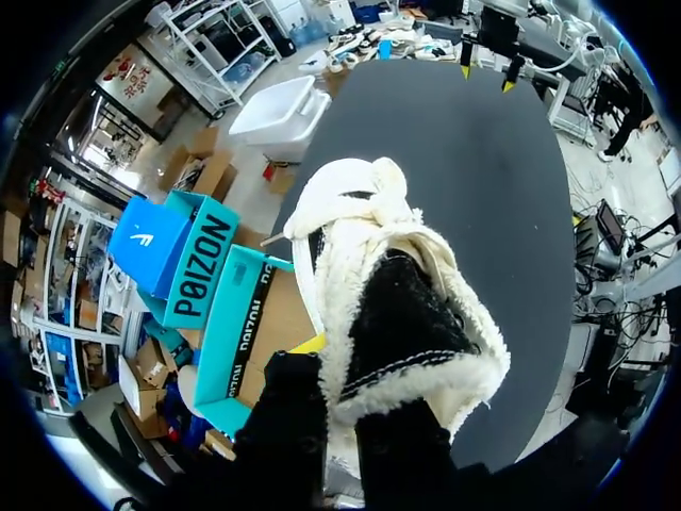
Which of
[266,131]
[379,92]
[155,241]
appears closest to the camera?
[155,241]

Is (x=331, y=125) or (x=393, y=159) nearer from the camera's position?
(x=393, y=159)

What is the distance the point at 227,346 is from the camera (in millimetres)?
365

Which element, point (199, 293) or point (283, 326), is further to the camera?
point (199, 293)

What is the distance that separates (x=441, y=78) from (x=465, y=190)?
442 millimetres

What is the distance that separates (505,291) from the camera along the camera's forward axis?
1.062 ft

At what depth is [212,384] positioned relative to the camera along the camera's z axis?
33.5 centimetres

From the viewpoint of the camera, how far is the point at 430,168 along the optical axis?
17.13 inches

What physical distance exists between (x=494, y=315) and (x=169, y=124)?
5.08 metres

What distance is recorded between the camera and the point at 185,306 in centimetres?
52.8

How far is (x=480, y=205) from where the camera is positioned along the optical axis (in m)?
0.38

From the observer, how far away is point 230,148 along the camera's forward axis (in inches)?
77.54

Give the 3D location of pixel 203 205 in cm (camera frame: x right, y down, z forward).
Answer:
(-37.8, -12.1, 52.1)

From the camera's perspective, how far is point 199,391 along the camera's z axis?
0.31 metres

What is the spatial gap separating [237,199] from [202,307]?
130.5 cm

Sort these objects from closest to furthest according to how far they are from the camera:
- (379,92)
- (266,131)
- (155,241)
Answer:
(155,241)
(379,92)
(266,131)

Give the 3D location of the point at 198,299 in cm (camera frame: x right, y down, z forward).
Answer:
(-43.7, 15.0, 57.0)

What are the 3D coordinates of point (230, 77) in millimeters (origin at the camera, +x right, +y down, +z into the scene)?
(-1483, -2285, 2029)

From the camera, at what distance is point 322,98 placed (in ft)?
2.76

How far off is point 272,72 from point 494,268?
137.03 inches

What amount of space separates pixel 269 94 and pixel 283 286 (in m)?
0.94

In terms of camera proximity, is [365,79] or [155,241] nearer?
[155,241]

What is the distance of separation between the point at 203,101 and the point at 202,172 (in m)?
1.82
